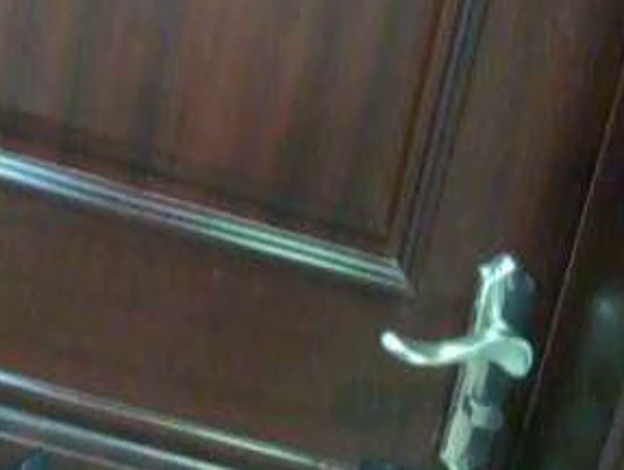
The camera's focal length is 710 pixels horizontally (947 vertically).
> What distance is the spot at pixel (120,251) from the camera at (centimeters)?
Looks like 56.9 centimeters.
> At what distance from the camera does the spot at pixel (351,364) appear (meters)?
Depth: 0.619 meters.
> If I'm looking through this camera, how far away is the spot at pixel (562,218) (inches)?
Approximately 24.5 inches.
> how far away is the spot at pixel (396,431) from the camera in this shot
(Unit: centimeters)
I'd estimate 63.7 centimeters.
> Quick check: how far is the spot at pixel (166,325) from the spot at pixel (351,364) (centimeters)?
Straight line: 15.8 centimeters.
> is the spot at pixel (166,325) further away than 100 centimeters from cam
No
